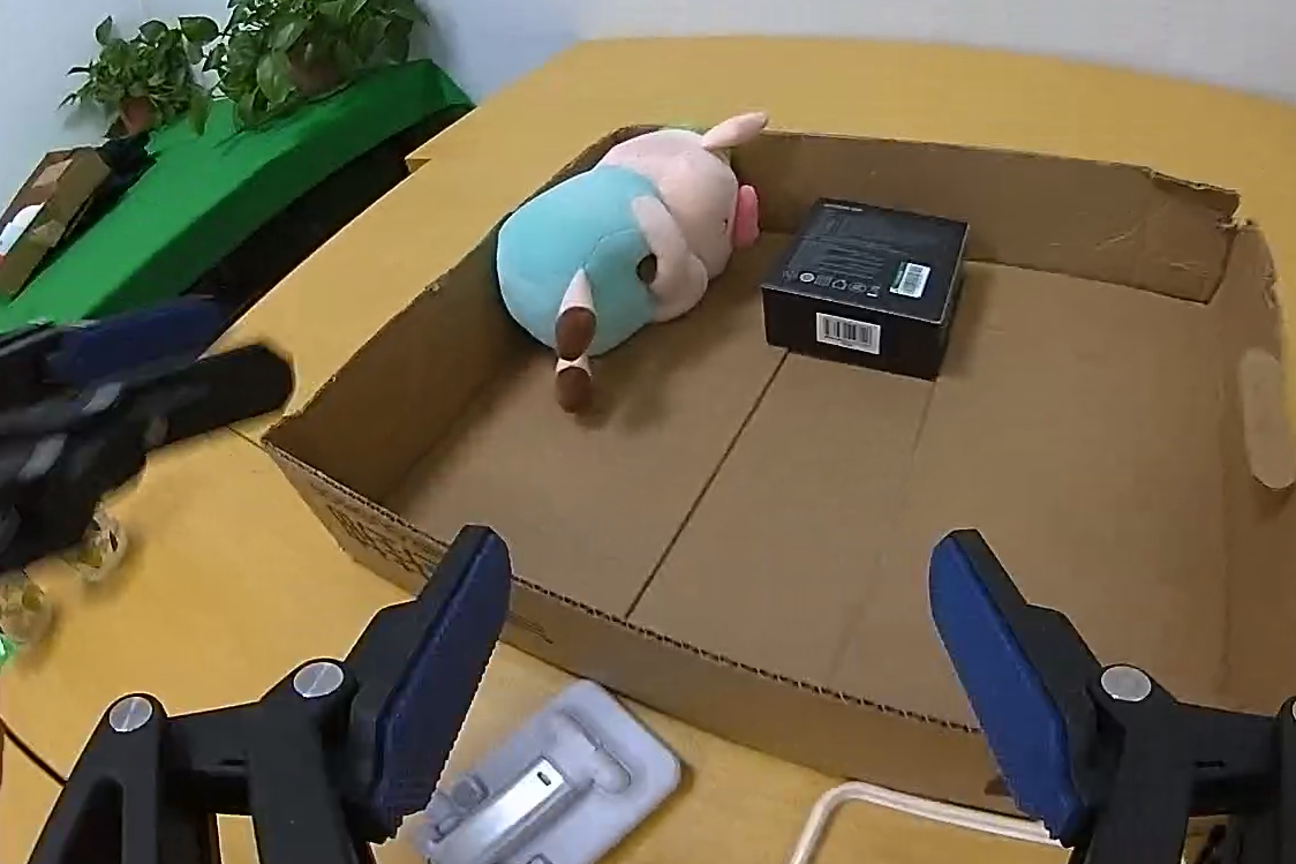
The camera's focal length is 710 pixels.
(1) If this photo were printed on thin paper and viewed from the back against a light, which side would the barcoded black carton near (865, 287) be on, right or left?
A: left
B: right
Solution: A
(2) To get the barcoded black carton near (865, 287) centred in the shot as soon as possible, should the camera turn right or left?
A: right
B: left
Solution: A
